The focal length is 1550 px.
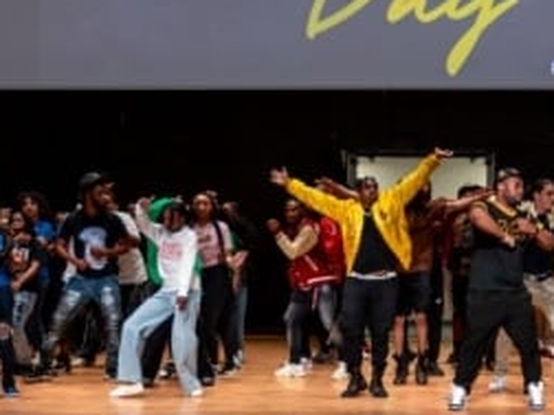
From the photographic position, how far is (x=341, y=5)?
7.58m

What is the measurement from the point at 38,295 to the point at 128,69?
3969 mm

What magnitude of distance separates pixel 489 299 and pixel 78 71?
8.61ft

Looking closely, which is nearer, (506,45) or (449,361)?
(506,45)

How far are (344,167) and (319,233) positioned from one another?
12.8 feet

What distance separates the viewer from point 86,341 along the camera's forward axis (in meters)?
12.1

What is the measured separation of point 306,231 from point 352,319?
1.63 metres

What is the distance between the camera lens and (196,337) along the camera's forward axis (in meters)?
10.2

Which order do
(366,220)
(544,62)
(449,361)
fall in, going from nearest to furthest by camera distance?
(544,62) → (366,220) → (449,361)

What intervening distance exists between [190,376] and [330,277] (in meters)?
1.68

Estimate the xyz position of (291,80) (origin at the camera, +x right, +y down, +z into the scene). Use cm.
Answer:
(7, -62, 762)

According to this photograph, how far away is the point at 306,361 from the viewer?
11.6m

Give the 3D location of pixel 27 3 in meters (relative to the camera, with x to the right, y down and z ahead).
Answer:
(-1.22, -1.01, 7.76)

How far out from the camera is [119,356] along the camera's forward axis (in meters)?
9.75

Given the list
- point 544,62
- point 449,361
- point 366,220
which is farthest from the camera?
point 449,361

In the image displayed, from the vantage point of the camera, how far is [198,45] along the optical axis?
7694 millimetres

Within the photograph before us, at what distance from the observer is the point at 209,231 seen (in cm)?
1029

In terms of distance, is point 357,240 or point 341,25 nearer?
point 341,25

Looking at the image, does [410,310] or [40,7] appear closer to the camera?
[40,7]

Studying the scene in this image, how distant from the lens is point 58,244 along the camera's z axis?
10517 mm

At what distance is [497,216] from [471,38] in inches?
66.7

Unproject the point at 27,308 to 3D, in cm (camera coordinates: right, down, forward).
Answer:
(-176, 71, 1126)

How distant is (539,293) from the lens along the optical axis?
31.9 ft
